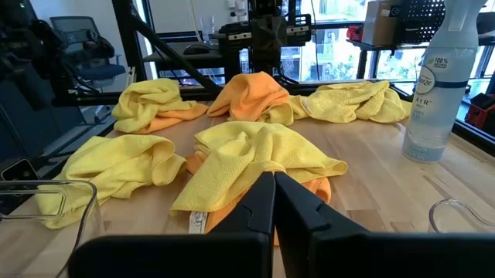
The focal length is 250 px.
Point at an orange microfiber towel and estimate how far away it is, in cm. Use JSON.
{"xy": [253, 95], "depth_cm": 54.1}
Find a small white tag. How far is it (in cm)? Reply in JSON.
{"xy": [198, 217], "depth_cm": 30.3}
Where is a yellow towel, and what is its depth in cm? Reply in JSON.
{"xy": [131, 161], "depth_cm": 38.9}
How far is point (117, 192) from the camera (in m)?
0.354
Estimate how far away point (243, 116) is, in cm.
54.3
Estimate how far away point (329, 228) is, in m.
0.060
